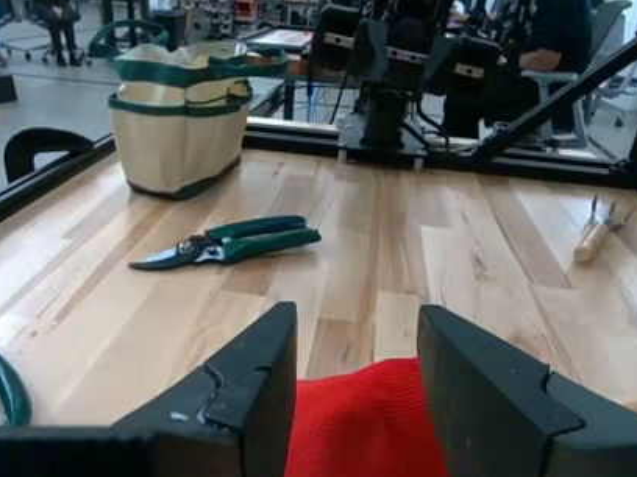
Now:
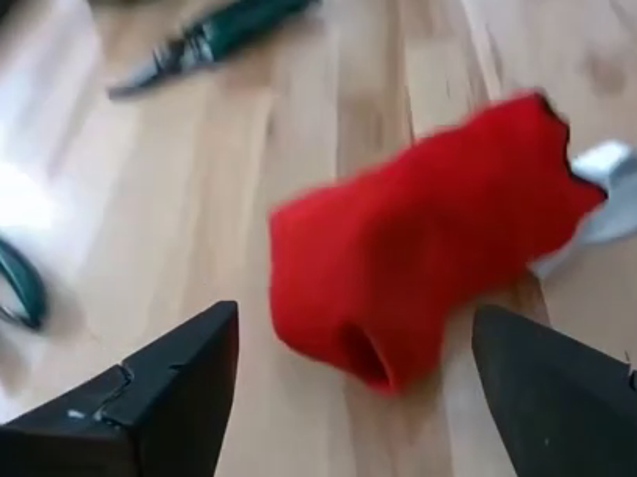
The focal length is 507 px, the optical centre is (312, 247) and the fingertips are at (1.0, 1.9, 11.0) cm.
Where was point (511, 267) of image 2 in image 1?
out of view
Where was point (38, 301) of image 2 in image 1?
[22, 418]
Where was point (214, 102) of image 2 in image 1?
[216, 295]
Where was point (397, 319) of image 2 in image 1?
out of view
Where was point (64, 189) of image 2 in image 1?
[67, 332]
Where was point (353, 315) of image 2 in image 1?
out of view
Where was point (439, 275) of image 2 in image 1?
[379, 467]
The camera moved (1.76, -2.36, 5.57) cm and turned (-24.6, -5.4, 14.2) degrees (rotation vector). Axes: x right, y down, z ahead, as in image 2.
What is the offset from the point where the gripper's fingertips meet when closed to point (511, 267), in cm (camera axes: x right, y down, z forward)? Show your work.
In image 1: out of view, so can't triangulate
Depth by eye ≈ 20.0 cm
Right of the camera = (x - centre x) * depth / focal length = (511 - 312) * 20.0 / 507 = 7.9 cm
Down from the camera = (y - centre y) * depth / focal length = (267 - 247) * 20.0 / 507 = 0.8 cm
From the fingertips = (right, down, depth) - fingertips = (7.9, 0.8, 20.0) - (1.0, 1.9, 11.0) = (6.9, -1.1, 9.0) cm
Between the fingers? no
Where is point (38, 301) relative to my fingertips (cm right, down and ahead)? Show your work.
In image 1: (22, 418)
Lens distortion: small
Corrected for the turn = (22, 418) rotated by (24.6, 5.4, -14.2) degrees = (119, 246)
Shift in x = 119 - 38 = 81 px
Pixels from centre = 119 - 312 = -193 px
Depth = (focal length * move right - pixels from centre * move ahead) / shift = (507 * 1.76 - (-193) * 5.57) / 81 = (892.32 - (-1075.01)) / 81 = 1967.33 / 81 = 24.3 cm
Right of the camera = (x - centre x) * depth / focal length = (38 - 312) * 24.3 / 507 = -13.1 cm
Down from the camera = (y - centre y) * depth / focal length = (301 - 247) * 24.3 / 507 = 2.6 cm
From the fingertips = (right, down, depth) - fingertips = (-13.1, 2.6, 24.3) - (1.0, 1.9, 11.0) = (-14.1, 0.7, 13.3) cm
Between the fingers? no
